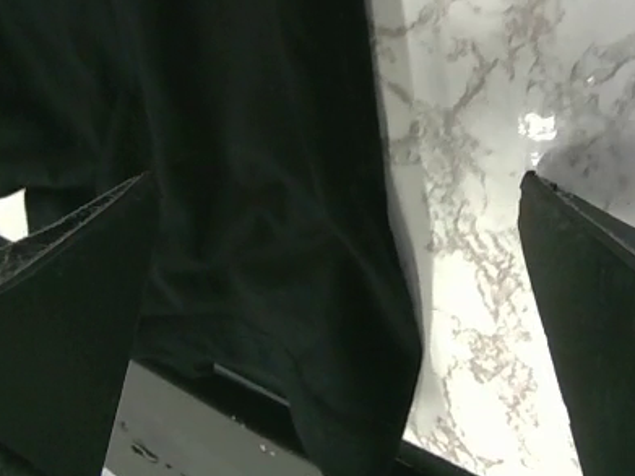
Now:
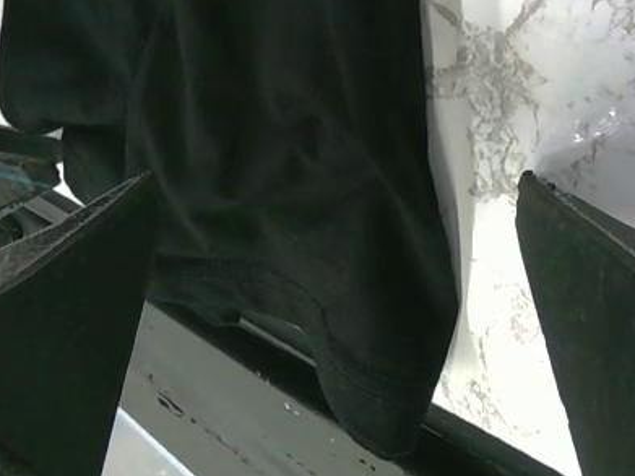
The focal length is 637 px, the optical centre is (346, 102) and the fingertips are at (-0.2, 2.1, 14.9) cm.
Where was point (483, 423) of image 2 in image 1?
[449, 455]
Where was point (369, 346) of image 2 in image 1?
[341, 393]
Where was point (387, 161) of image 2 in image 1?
[349, 225]
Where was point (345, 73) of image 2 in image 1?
[308, 146]
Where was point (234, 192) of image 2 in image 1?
[205, 254]
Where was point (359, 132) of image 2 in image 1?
[323, 198]
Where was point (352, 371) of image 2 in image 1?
[327, 418]
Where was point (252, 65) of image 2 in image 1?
[220, 135]
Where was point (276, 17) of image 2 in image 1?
[241, 91]
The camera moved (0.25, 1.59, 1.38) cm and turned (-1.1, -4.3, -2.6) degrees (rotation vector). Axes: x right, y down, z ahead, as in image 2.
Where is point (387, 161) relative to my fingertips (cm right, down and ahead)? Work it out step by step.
Match in image 1: (349, 225)
Lens distortion: small
With the camera's turn undone = (349, 225) rotated by (1.1, 4.3, 2.6) degrees = (391, 214)
Parallax in y = 214 - 161 = 53 px
Pixels from centre = 214 - 102 = 112 px
Depth = (focal length · move down - pixels from centre · move ahead) / parallax = (637 · 1.59 - 112 · 1.38) / 53 = (1012.83 - 154.56) / 53 = 858.27 / 53 = 16.2 cm
Right of the camera = (x - centre x) · depth / focal length = (387 - 346) · 16.2 / 637 = 1.0 cm
Down from the camera = (y - centre y) · depth / focal length = (161 - 102) · 16.2 / 637 = 1.5 cm
From the fingertips = (right, down, depth) - fingertips = (1.0, 1.5, 16.2) - (-0.2, 2.1, 14.9) = (1.2, -0.6, 1.3) cm
Between the fingers? maybe
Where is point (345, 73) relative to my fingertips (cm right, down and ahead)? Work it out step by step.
Match in image 1: (308, 146)
Lens distortion: small
With the camera's turn undone = (308, 146) rotated by (1.1, 4.3, 2.6) degrees = (354, 133)
Parallax in y = 133 - 73 = 60 px
Pixels from centre = 133 - 102 = 31 px
Depth = (focal length · move down - pixels from centre · move ahead) / parallax = (637 · 1.59 - 31 · 1.38) / 60 = (1012.83 - 42.78) / 60 = 970.05 / 60 = 16.2 cm
Right of the camera = (x - centre x) · depth / focal length = (345 - 346) · 16.2 / 637 = 0.0 cm
Down from the camera = (y - centre y) · depth / focal length = (73 - 102) · 16.2 / 637 = -0.7 cm
From the fingertips = (right, down, depth) - fingertips = (0.0, -0.7, 16.2) - (-0.2, 2.1, 14.9) = (0.2, -2.8, 1.3) cm
Between the fingers? no
